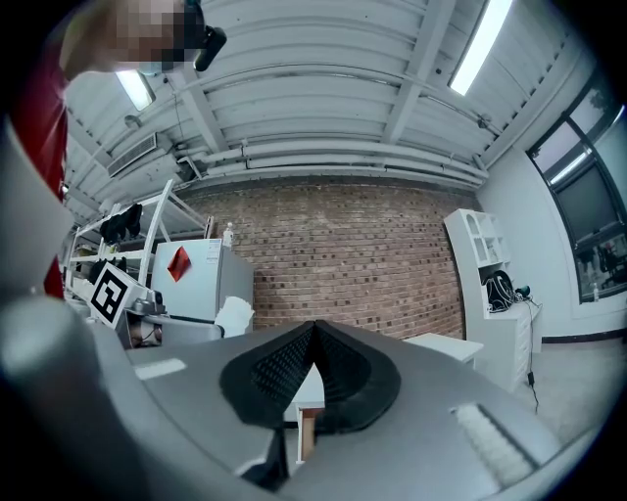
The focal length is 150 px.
Operator: Check if pixel [409, 298] is closer to camera than pixel [201, 312]. Yes or no?
Robot: No.
Operator: How far is pixel [408, 301] from where the picture was taken in millimeters? Just the number.
Robot: 1177
Operator: Estimate depth: pixel [433, 329]. [millimeters] Just the number.
Robot: 1084
Operator: Distance of pixel [409, 298] relative to pixel [311, 307] in millimeters? Just the number.
Robot: 904
Operator: Find the depth of pixel [311, 307]. [millimeters] Just the number.
Robot: 1161
Operator: What's the length of the vector from pixel [201, 312] to pixel [408, 301] in millimeters? Just the number.
Robot: 1527
